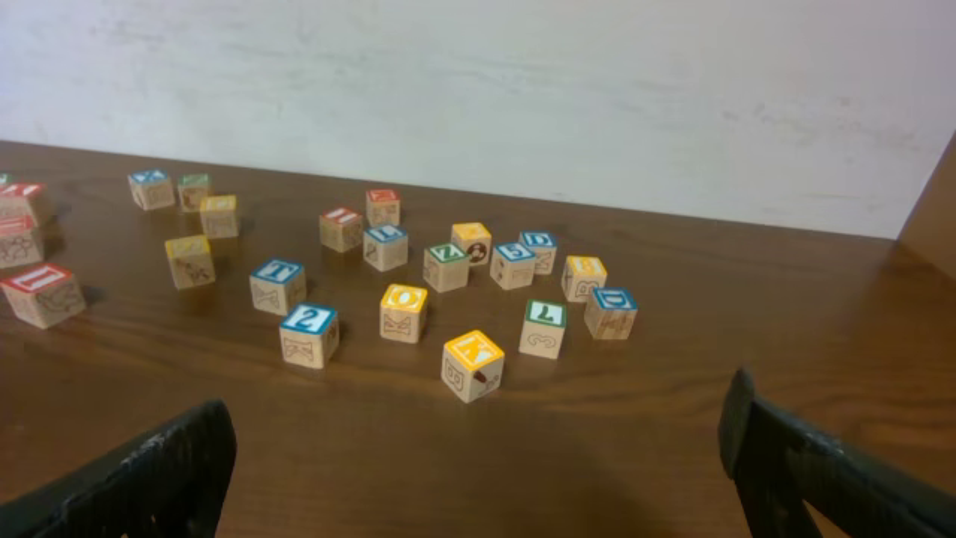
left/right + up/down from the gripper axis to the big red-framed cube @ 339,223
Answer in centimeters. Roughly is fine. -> left by 13 centimetres / down by 8 centimetres
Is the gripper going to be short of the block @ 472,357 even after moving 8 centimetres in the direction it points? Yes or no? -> yes
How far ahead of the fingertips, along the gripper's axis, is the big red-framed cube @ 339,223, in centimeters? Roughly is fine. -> 35 centimetres
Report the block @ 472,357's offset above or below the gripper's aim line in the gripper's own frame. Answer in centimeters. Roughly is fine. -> down by 11 centimetres
